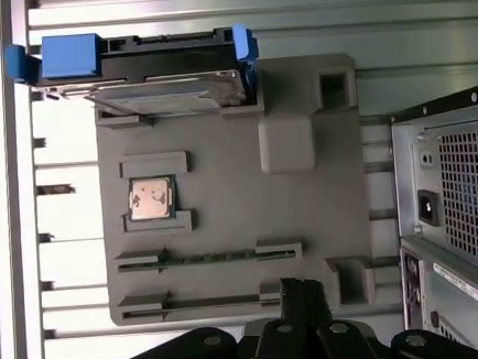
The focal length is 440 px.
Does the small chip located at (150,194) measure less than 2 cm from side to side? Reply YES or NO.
NO.
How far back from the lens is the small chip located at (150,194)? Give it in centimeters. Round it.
Around 35 cm.
